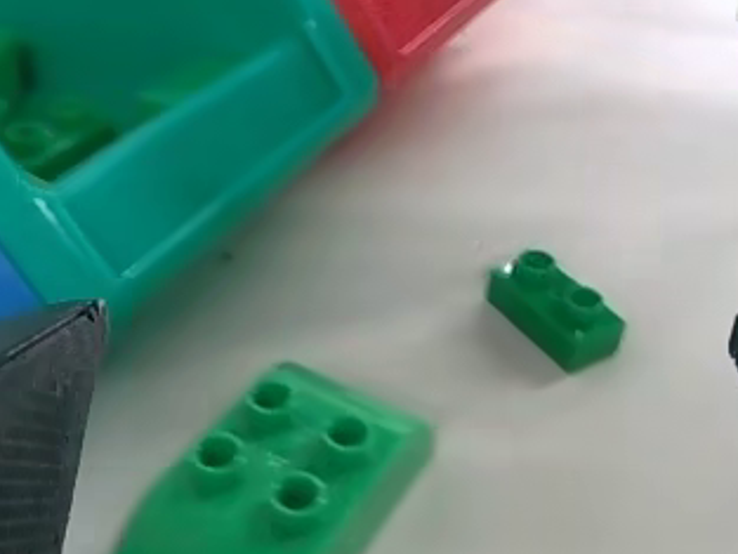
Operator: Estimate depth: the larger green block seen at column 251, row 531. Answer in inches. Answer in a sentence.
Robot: The distance between the lens and the larger green block seen at column 251, row 531 is 5.8 in.
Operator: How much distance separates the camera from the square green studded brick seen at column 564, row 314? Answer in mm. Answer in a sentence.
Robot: The distance between the lens and the square green studded brick seen at column 564, row 314 is 207 mm.
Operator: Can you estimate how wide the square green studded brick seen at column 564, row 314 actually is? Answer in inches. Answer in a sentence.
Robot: The width of the square green studded brick seen at column 564, row 314 is 0.7 in.
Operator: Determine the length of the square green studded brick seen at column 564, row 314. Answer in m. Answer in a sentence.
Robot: Tip to tip, the square green studded brick seen at column 564, row 314 measures about 0.031 m.
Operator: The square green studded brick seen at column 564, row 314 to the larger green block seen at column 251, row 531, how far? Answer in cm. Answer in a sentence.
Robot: The distance separating the square green studded brick seen at column 564, row 314 and the larger green block seen at column 251, row 531 is roughly 9.3 cm.
